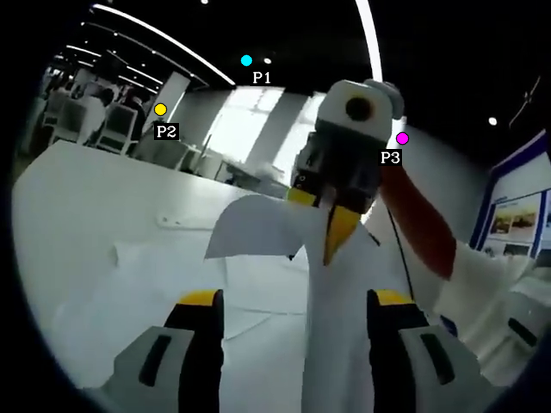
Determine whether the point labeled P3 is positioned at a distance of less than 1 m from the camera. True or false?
False.
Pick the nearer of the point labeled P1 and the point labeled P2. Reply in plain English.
The point labeled P1 is nearer the lens.
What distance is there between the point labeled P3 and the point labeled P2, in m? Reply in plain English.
~5.92 m
